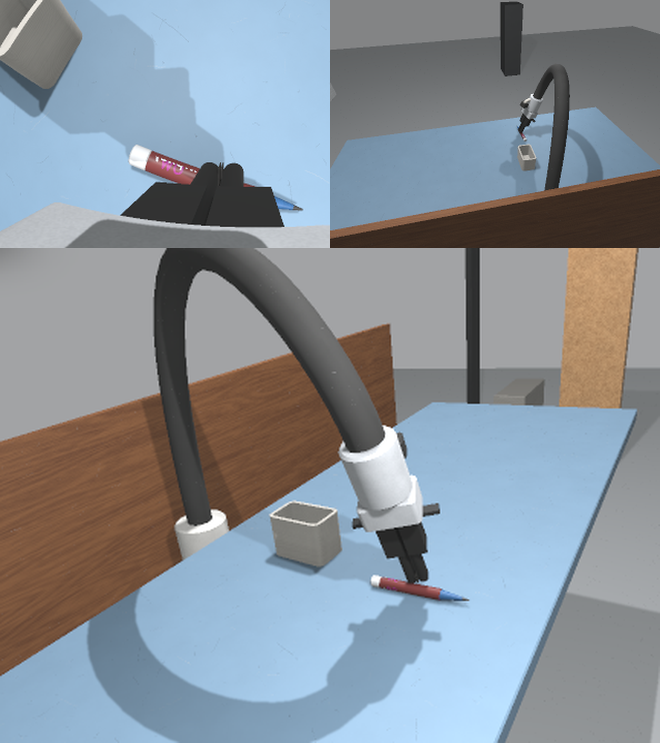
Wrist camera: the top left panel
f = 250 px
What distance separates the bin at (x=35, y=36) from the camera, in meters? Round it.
0.15 meters
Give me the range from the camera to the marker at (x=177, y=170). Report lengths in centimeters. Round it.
17 centimeters
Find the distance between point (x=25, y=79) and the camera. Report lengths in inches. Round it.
8 inches
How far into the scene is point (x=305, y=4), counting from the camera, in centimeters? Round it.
19 centimeters
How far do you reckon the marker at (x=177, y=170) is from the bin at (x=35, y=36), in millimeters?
134 millimeters
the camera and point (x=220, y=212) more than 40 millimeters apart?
yes
